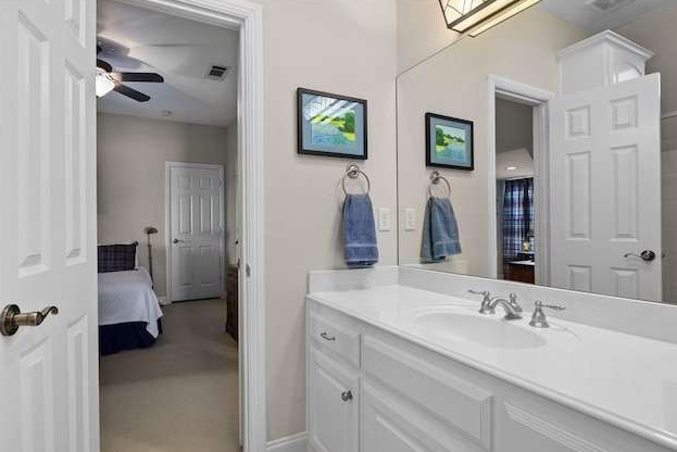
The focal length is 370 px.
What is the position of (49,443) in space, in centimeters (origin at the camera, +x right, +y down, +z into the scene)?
(-80, 60, 103)

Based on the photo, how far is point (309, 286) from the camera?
181cm

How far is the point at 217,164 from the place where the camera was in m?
5.87

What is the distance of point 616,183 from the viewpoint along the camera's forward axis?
44.9 inches

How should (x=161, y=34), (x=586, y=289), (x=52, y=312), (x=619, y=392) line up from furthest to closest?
(x=161, y=34) > (x=586, y=289) > (x=52, y=312) > (x=619, y=392)

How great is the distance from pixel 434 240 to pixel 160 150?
4763 mm

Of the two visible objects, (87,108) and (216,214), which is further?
(216,214)

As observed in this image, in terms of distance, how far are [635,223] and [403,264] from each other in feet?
3.61

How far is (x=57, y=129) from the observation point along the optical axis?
1.09m

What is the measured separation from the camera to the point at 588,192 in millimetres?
1218

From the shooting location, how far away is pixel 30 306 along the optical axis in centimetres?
93

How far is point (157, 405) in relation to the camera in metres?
2.34

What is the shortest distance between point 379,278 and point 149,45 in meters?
2.76

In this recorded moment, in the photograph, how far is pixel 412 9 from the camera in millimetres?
1987

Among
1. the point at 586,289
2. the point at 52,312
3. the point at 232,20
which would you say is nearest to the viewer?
the point at 52,312

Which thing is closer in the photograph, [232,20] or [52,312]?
[52,312]

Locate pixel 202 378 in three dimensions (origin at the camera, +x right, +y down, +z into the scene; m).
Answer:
(-1.02, 1.15, 2.77)

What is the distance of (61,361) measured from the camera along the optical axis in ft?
3.65

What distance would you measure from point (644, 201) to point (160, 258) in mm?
5548

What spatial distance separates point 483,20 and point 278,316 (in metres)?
1.64

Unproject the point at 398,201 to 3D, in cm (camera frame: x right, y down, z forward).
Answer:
(33, -14, 206)

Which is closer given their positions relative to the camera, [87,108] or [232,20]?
[87,108]

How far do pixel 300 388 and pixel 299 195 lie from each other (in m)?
0.94
